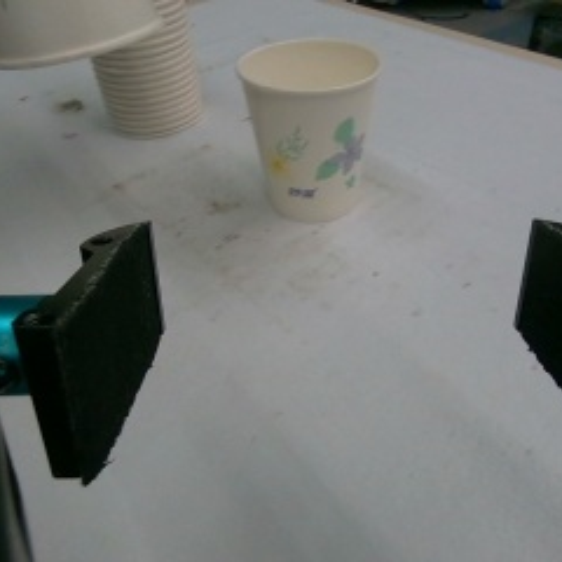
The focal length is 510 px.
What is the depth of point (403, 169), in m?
0.327
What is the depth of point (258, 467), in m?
0.185
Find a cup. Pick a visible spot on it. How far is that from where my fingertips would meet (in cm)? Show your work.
Where the fingertips would meet: pixel (339, 310), depth ≈ 11.2 cm
Cup: pixel (307, 76), depth ≈ 28.6 cm
Ahead = object depth − fingertip depth = 28.6 − 11.2 = 17.4 cm
Right of the fingertips ≈ -0.4 cm
Down from the fingertips ≈ -12.1 cm
Straight-line distance = √(ahead² + right² + down²) = √(17.4² + (-0.4)² + (-12.1)²) = 21.2 cm
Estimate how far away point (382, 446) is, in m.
0.189
